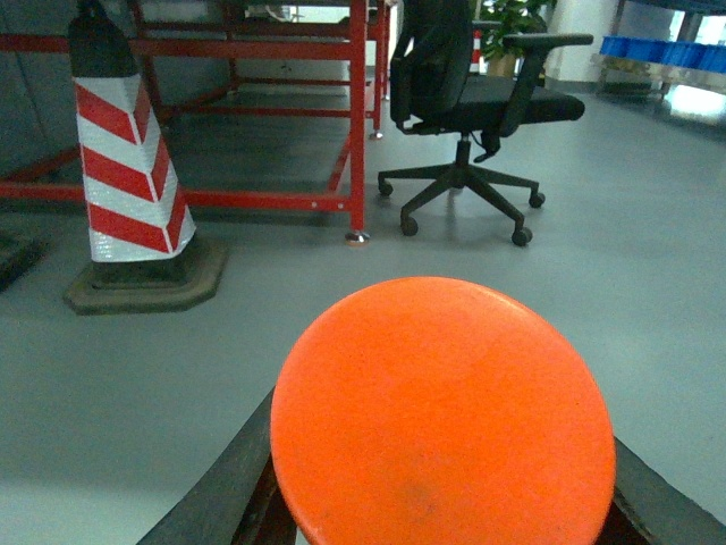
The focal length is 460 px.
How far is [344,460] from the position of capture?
0.06 meters

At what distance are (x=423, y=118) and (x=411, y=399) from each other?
1.50 m

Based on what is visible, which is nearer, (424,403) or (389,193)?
(424,403)

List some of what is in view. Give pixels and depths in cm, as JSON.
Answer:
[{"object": "orange ball", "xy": [442, 421], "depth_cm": 6.1}]

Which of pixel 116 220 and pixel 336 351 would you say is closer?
pixel 336 351

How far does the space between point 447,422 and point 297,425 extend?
0.066 ft

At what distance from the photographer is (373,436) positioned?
6.1 cm

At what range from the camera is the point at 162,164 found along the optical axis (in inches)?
44.55

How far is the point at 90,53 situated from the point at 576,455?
46.78 inches

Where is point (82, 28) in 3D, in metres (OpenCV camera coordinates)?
(-0.593, -0.525, 0.939)

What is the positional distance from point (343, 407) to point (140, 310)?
1.19m

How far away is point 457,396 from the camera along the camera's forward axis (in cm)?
6.2

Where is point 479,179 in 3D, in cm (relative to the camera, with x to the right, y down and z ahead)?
(37.8, -35.7, 157.9)

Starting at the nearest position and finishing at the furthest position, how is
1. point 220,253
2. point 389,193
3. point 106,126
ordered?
point 106,126 → point 220,253 → point 389,193

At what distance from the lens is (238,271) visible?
4.252 feet

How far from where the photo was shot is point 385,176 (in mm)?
1798

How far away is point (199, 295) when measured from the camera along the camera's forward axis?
114.5 cm

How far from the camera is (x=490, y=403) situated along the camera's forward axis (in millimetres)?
62
